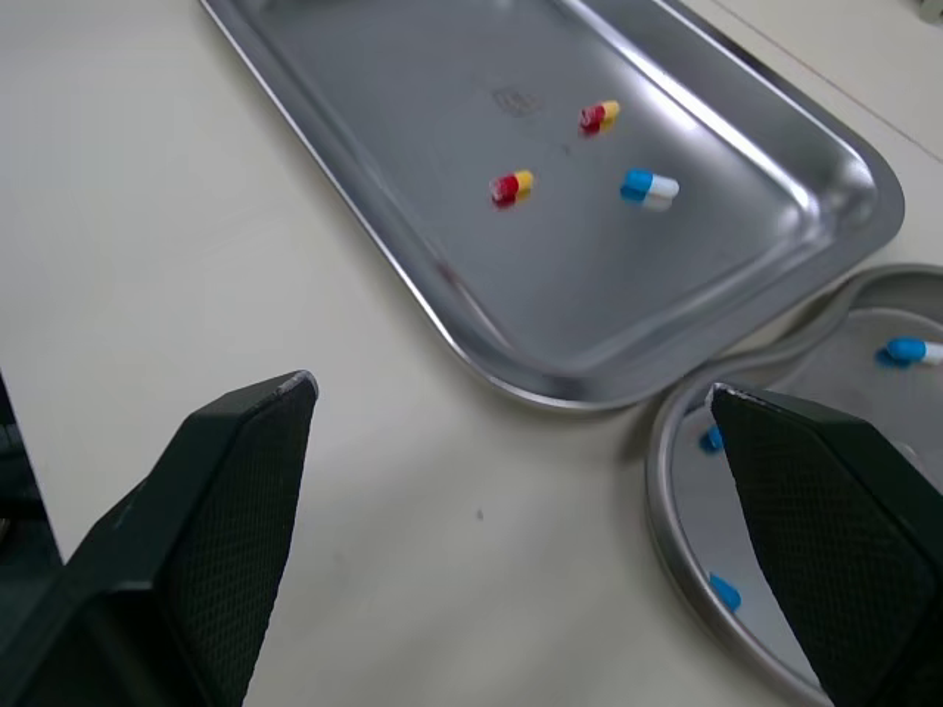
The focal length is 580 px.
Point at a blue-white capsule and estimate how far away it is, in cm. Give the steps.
Pixel: (640, 183)
Edges: (622, 185), (678, 185)
Apparent size = 678 - 622 = 56 px
Actual size ≈ 2.4 cm
Distance = focal length × actual size / apparent size = 580 × 2.4 / 56 = 24.9 cm
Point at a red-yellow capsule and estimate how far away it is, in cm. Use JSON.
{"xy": [604, 111], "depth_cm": 26.5}
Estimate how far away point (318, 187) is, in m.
0.229
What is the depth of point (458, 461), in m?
0.176
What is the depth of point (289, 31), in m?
0.278
